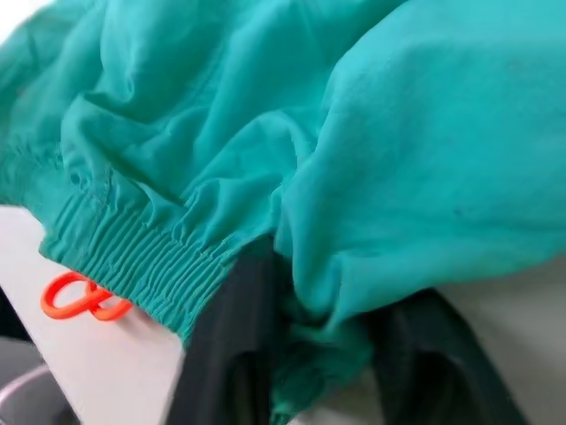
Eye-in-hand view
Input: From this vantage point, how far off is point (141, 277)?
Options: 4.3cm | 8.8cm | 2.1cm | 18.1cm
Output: 8.8cm
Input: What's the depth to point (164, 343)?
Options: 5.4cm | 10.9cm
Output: 10.9cm
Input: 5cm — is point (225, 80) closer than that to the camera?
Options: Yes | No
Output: No
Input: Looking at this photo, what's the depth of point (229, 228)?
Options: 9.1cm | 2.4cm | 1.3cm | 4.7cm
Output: 9.1cm
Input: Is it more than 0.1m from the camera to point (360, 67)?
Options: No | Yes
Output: No
